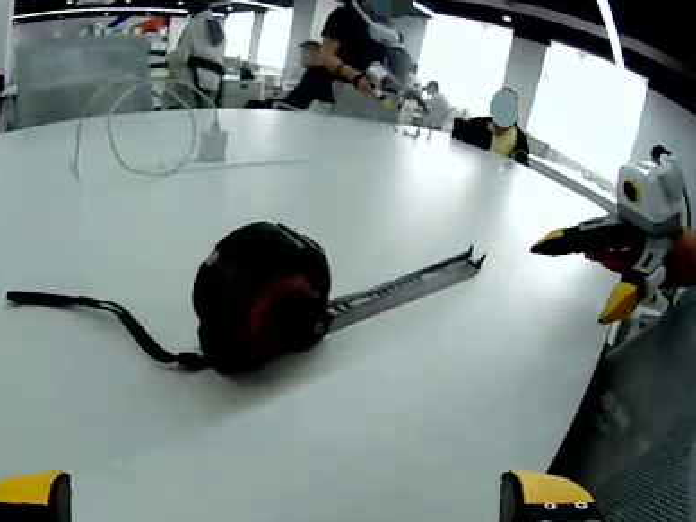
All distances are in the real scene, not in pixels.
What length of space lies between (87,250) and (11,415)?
0.199 metres

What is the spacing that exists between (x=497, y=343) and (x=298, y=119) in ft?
3.590

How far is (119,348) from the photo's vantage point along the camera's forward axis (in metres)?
0.212

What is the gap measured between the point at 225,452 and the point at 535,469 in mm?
202

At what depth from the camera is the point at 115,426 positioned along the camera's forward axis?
16.3cm

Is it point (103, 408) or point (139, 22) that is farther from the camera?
point (139, 22)

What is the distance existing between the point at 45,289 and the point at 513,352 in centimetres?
41.4

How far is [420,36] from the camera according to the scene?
5.386 metres

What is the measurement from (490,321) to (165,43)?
6577 millimetres

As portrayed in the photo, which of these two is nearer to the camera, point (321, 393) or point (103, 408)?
point (103, 408)

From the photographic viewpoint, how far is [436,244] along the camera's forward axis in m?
0.497

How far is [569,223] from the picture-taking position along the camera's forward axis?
91.2cm

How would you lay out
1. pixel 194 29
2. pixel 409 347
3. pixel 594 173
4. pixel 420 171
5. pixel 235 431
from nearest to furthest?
pixel 235 431, pixel 409 347, pixel 420 171, pixel 194 29, pixel 594 173

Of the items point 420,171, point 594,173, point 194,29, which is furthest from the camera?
point 594,173

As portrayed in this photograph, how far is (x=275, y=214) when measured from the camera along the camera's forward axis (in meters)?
0.460

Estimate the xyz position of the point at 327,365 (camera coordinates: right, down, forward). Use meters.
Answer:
(-0.013, 0.071, 0.252)

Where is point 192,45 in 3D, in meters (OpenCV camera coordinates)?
(-1.089, -1.661, 2.364)

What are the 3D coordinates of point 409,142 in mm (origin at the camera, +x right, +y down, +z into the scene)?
(221, -413, 1273)

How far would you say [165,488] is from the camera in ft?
0.471

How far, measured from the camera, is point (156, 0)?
4.715 metres

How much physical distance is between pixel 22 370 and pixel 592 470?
1.386 ft

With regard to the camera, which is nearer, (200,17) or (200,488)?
(200,488)

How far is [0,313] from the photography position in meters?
0.199
